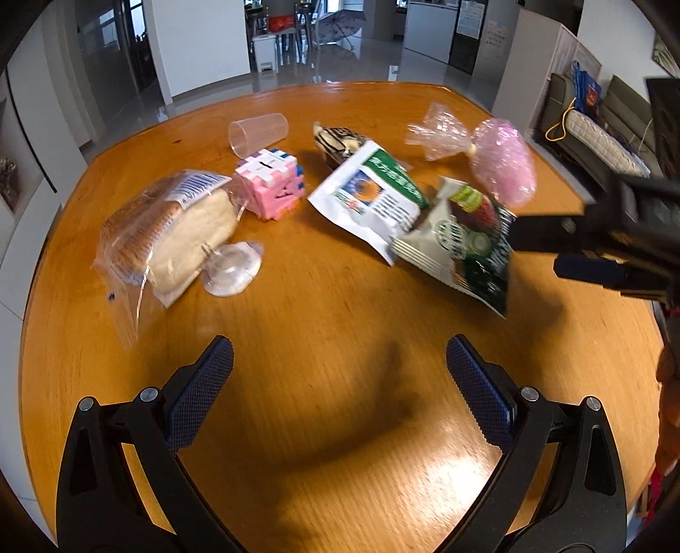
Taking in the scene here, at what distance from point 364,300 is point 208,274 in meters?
0.104

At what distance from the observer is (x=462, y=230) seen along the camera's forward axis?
160 millimetres

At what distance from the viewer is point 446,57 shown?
8.034 feet

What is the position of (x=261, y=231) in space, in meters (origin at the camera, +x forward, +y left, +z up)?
(0.186, 0.059, 0.030)

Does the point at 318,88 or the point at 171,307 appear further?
the point at 318,88

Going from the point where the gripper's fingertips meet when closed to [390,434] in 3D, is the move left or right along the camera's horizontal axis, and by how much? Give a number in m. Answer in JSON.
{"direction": "right", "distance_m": 0.025}

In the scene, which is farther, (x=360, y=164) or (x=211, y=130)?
(x=211, y=130)

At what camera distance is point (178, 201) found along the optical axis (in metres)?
0.132

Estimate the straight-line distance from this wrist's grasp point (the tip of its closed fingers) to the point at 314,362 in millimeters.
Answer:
22

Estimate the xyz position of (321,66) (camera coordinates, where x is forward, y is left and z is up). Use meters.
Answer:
(2.028, 0.207, 2.045)

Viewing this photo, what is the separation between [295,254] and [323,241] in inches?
0.84

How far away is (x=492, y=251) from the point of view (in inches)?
6.08

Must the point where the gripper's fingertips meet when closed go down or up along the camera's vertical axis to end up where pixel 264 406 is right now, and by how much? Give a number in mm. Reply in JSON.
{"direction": "down", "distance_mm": 36}

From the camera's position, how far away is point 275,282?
163mm

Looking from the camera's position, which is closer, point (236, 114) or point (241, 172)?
point (241, 172)

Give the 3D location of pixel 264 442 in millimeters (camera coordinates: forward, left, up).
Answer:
(111, 40, -88)

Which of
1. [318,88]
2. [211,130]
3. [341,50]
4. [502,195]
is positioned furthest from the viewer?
[341,50]

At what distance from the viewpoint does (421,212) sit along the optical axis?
18.2 centimetres

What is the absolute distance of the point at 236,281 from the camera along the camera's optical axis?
16.0 cm

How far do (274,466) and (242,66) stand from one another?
2629 millimetres

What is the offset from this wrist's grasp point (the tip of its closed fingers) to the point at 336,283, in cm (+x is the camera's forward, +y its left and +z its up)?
(3.3, 0.3, 2.7)

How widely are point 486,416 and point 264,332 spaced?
12.1 centimetres

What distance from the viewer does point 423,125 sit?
19.3 centimetres

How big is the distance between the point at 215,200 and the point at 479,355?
161mm

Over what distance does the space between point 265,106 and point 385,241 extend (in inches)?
11.88

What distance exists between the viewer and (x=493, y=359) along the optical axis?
5.44 inches

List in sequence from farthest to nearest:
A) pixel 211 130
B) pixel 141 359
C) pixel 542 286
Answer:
pixel 211 130 > pixel 542 286 > pixel 141 359
